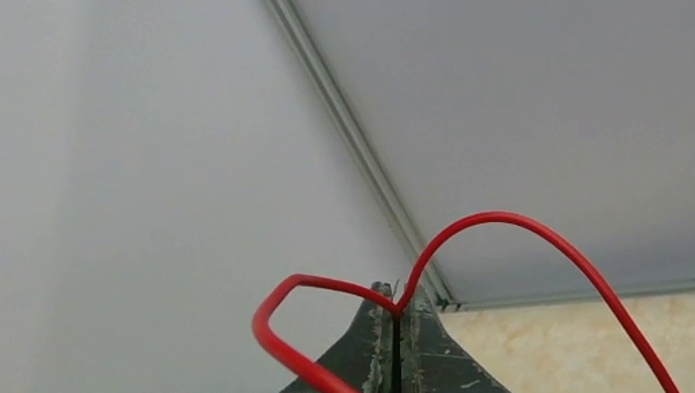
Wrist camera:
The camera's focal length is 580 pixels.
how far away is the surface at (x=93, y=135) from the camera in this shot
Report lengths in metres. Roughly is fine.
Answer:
Depth: 0.62 m.
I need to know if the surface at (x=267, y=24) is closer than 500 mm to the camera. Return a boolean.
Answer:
false
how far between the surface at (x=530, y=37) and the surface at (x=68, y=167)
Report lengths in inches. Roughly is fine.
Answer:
Straight line: 22 in.
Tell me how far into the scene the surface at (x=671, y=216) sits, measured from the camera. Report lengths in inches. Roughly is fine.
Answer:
That's 31 in.
